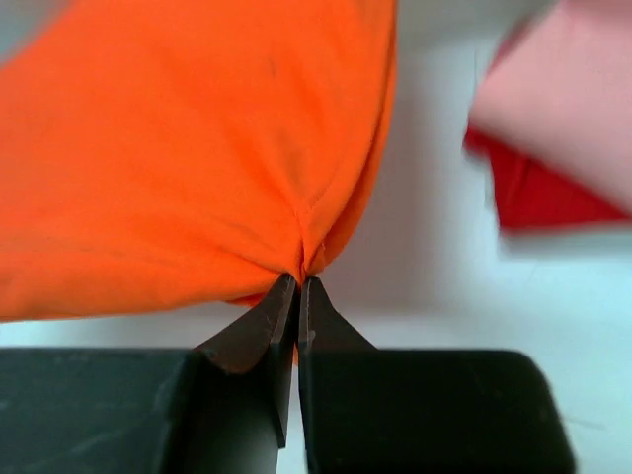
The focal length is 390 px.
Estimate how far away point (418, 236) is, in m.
0.453
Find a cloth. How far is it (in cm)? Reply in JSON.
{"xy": [536, 197], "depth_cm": 37.9}
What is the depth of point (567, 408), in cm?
36.1
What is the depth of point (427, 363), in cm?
3.5
